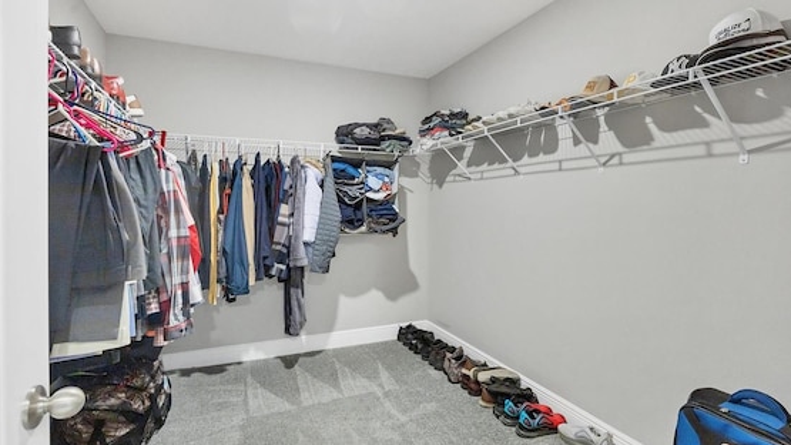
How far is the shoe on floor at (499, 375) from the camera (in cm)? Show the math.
Edges: (471, 375), (517, 373)
True size across the view ≈ 31.1 cm
Size in pixels = √((517 - 471)² + (375 - 373)²) = 46 px
Focal length ≈ 400 px
Depth = focal length × true size / size in pixels = 400 × 31.1 / 46 = 270.4 cm
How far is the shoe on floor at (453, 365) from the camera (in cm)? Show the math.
Edges: (461, 346), (450, 382)
True size across the view ≈ 28.1 cm
Size in pixels = √((461 - 450)² + (382 - 346)²) = 38 px
Depth = focal length × true size / size in pixels = 400 × 28.1 / 38 = 295.8 cm
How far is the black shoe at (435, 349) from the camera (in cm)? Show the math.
Edges: (419, 350), (451, 350)
True size across the view ≈ 26.2 cm
Size in pixels = 451 - 419 = 32 px
Depth = focal length × true size / size in pixels = 400 × 26.2 / 32 = 327.5 cm
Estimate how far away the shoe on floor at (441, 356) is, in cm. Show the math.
Edges: (452, 345), (436, 370)
True size across the view ≈ 23.0 cm
Size in pixels = √((452 - 436)² + (370 - 345)²) = 30 px
Depth = focal length × true size / size in pixels = 400 × 23.0 / 30 = 306.7 cm
